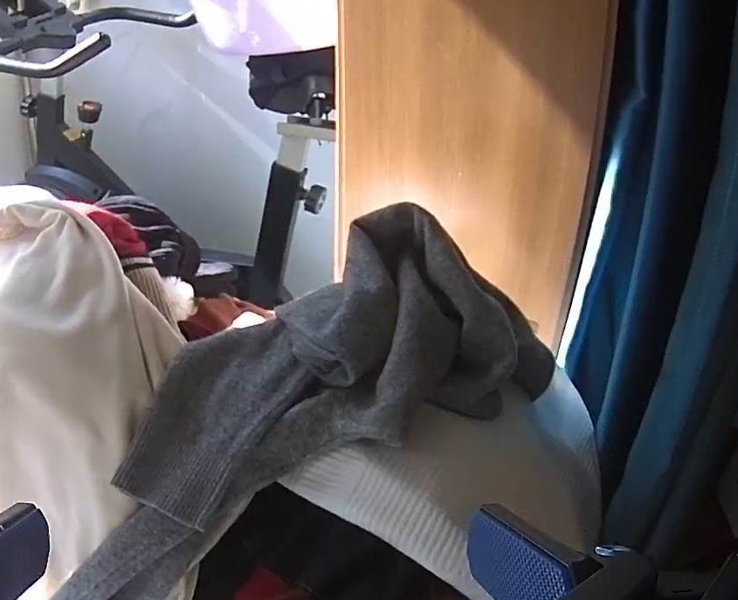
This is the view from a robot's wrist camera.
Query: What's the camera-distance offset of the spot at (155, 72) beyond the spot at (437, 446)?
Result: Estimated 0.980 m.
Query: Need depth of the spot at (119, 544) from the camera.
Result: About 0.465 m from the camera.
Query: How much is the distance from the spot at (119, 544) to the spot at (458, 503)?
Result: About 0.270 m.
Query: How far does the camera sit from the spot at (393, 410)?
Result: 0.495 m.
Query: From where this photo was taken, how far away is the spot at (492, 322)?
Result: Looks like 0.573 m.
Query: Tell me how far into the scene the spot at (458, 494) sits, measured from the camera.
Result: 0.496 m from the camera.
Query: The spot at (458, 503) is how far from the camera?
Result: It's roughly 0.489 m from the lens.
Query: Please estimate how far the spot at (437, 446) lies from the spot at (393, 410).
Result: 0.060 m or so.
